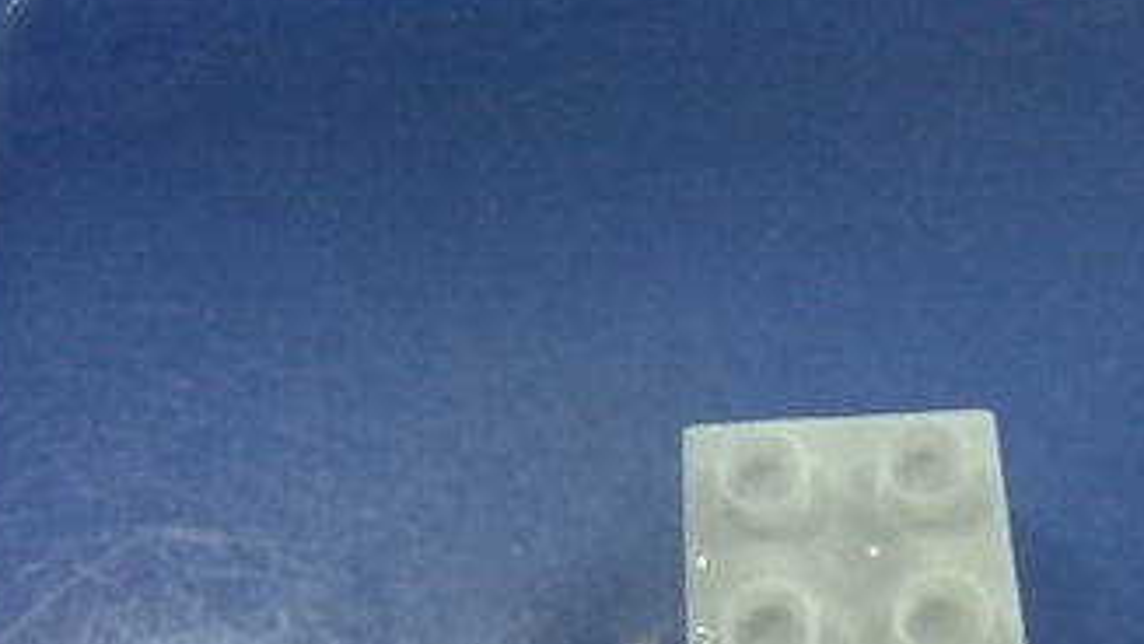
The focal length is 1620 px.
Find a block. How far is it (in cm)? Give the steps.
Position in the image: (851, 582)
Opposite edges: (688, 580), (1013, 562)
Span in the image = √((1013 - 688)² + (580 - 562)²) = 325 px
Actual span ≈ 3.1 cm
Depth = focal length · actual span / span in the image = 1620 · 3.1 / 325 = 15.5 cm
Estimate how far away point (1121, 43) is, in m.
0.217
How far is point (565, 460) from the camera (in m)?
0.186
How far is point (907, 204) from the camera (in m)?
0.204
